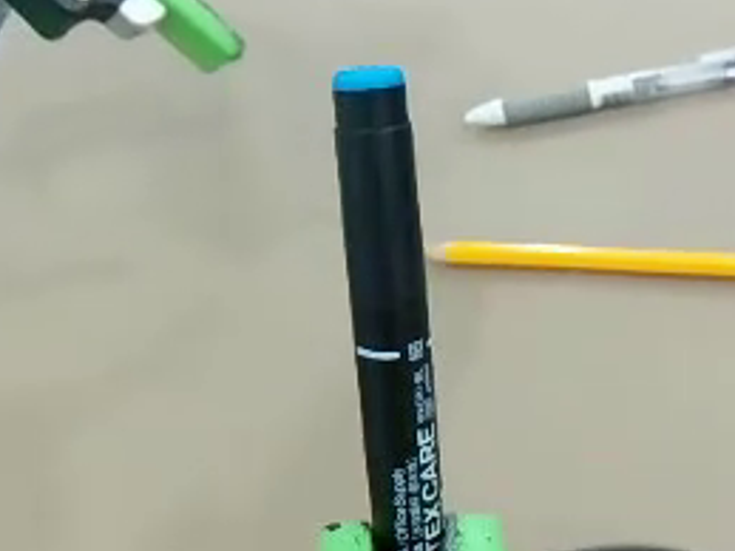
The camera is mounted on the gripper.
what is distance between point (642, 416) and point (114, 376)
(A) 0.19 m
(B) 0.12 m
(A)
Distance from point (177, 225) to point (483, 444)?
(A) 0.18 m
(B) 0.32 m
(A)
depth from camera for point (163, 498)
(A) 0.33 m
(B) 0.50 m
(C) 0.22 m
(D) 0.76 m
(A)
